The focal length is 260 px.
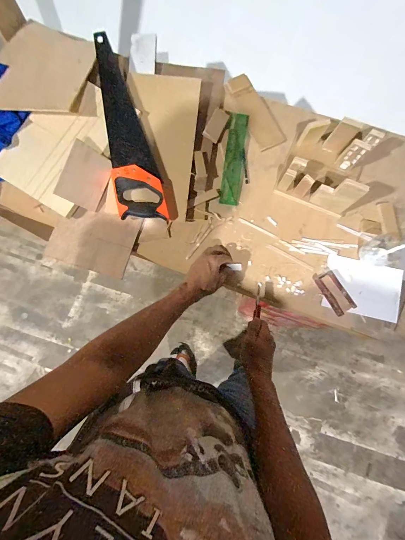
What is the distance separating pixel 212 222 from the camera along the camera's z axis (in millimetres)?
632

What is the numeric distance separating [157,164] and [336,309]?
1.710ft

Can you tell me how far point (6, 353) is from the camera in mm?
1258

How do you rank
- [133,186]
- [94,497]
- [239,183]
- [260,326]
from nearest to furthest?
[94,497] < [260,326] < [133,186] < [239,183]

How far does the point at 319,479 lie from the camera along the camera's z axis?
3.866 ft

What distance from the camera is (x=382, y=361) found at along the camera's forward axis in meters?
1.317

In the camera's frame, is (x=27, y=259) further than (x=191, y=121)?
Yes

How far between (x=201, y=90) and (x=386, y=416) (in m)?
1.507

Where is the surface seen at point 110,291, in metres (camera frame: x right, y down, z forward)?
(-0.453, 0.105, 1.298)

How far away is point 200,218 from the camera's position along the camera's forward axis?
63.2 centimetres

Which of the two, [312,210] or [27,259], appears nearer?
[312,210]

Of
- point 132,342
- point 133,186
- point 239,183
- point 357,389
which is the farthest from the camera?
point 357,389

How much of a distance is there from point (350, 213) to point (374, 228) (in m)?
0.064

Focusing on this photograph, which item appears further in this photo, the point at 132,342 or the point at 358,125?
the point at 358,125

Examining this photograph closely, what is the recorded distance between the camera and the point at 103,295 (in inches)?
51.15

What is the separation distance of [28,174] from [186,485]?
651 millimetres

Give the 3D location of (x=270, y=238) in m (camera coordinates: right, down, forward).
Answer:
(0.162, -0.075, 0.635)

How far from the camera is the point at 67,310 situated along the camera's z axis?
1.314 m

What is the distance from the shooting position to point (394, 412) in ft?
3.961

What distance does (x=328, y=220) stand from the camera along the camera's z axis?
0.656 m

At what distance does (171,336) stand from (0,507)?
1139 millimetres

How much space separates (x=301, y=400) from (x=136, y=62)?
4.652 feet

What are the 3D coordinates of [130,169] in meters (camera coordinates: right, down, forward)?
(-0.164, -0.229, 0.602)
